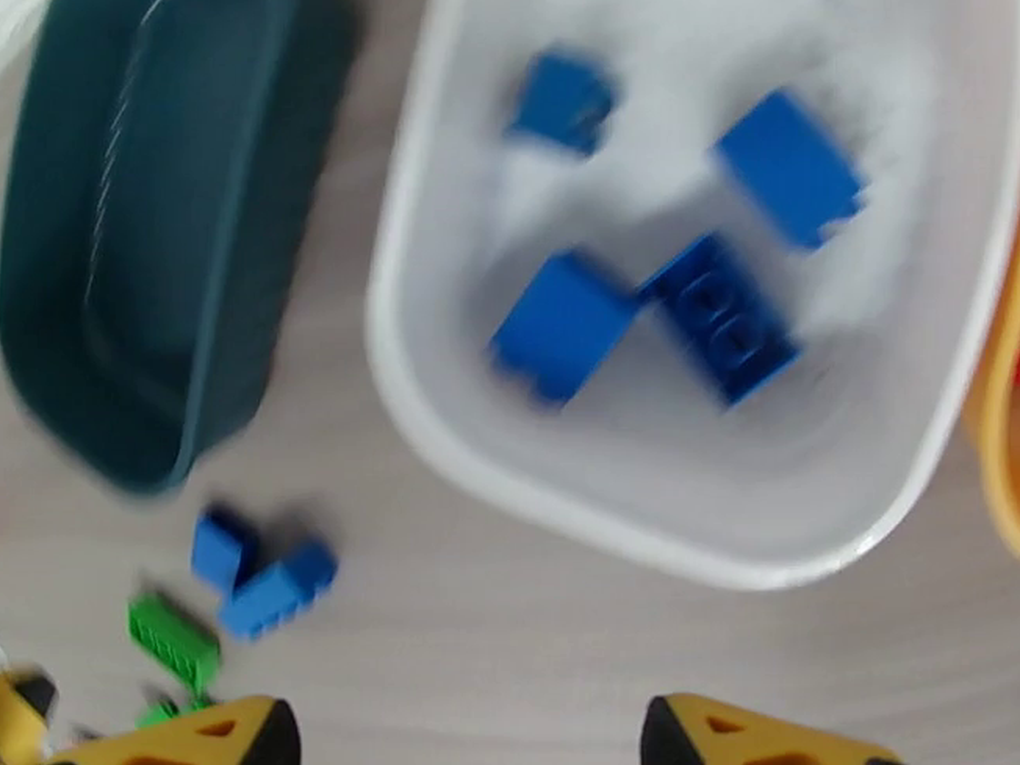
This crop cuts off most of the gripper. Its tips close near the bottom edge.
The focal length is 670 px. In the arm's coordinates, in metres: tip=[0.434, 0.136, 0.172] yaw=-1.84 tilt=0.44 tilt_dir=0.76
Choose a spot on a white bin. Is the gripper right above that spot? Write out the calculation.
White bin: at (900, 27)
Where the gripper would land: (616, 504)
Offset right in the image: about 0.092 m
Offset up in the image: about 0.154 m
Image right, in the arm's axes = (cos(yaw), sin(yaw)) = (cos(-1.84), sin(-1.84)) = (-0.266, -0.964)
Image up, in the arm's axes = (-sin(yaw), cos(yaw)) = (0.964, -0.266)
Move = offset right * image right + offset up * image up = 0.092 * (-0.266, -0.964) + 0.154 * (0.964, -0.266) = (0.124, -0.130) m
Target = tip + move = (0.434, 0.136) + (0.124, -0.130) = (0.558, 0.006) m
Length of the move = sqrt(0.124^2 + (-0.130)^2) = 0.180 m
Lined up (within 0.02 m)? 0.180 >= 0.02, so no
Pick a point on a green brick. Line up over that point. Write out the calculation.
Green brick: at (186, 648)
Where the gripper would land: (616, 504)
Offset right in the image: about -0.241 m
Offset up in the image: about -0.150 m
Image right, in the arm's axes = (cos(yaw), sin(yaw)) = (cos(-1.84), sin(-1.84)) = (-0.266, -0.964)
Image up, in the arm's axes = (-sin(yaw), cos(yaw)) = (0.964, -0.266)
Move = offset right * image right + offset up * image up = -0.241 * (-0.266, -0.964) + (-0.150) * (0.964, -0.266) = (-0.080, 0.272) m
Target = tip + move = (0.434, 0.136) + (-0.080, 0.272) = (0.354, 0.408) m
Length of the move = sqrt((-0.080)^2 + 0.272^2) = 0.284 m
Already lined up (within 0.02 m)? 0.284 >= 0.02, so no
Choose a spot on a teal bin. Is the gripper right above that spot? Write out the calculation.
Teal bin: at (191, 60)
Where the gripper would land: (616, 504)
Offset right in the image: about -0.206 m
Offset up in the image: about 0.165 m
Image right, in the arm's axes = (cos(yaw), sin(yaw)) = (cos(-1.84), sin(-1.84)) = (-0.266, -0.964)
Image up, in the arm's axes = (-sin(yaw), cos(yaw)) = (0.964, -0.266)
Move = offset right * image right + offset up * image up = -0.206 * (-0.266, -0.964) + 0.165 * (0.964, -0.266) = (0.214, 0.155) m
Target = tip + move = (0.434, 0.136) + (0.214, 0.155) = (0.648, 0.291) m
Length of the move = sqrt(0.214^2 + 0.155^2) = 0.264 m
Lined up (within 0.02 m)? 0.264 >= 0.02, so no
